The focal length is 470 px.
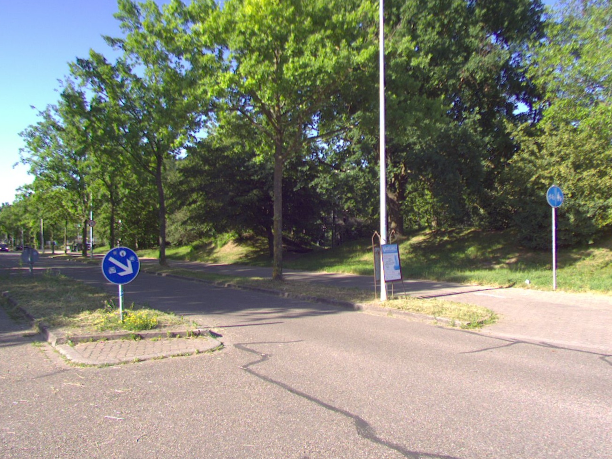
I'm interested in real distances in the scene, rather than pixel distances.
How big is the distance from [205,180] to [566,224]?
20514mm

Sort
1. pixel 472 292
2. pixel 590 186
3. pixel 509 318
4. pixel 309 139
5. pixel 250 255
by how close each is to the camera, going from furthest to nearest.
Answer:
pixel 250 255 → pixel 590 186 → pixel 309 139 → pixel 472 292 → pixel 509 318

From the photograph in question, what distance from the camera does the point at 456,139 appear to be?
1947cm

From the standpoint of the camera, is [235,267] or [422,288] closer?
[422,288]

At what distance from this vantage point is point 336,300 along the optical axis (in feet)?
38.8

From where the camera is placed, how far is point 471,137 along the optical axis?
1895 centimetres

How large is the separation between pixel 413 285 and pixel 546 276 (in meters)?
3.82

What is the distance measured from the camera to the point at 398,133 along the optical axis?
1651 centimetres

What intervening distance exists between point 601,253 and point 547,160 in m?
4.05

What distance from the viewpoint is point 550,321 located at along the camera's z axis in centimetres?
849

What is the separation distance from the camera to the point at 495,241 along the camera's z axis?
71.8 feet

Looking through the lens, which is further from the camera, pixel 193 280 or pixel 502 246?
pixel 502 246

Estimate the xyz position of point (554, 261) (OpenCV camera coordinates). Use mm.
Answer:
(9516, 1219, 17837)

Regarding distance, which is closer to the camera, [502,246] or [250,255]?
[502,246]

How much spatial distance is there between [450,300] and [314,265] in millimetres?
12909

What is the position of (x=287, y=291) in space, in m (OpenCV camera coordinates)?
(-0.55, 1.78, 13.72)

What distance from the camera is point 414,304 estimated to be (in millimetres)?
10094

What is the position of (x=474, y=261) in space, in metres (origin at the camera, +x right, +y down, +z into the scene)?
(7.30, 1.33, 20.20)

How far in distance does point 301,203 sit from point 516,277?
16277 millimetres

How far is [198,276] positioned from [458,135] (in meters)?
12.1

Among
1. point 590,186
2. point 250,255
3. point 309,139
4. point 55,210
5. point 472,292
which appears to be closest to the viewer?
point 472,292

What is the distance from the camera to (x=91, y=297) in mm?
10937

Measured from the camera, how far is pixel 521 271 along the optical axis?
16.3 meters
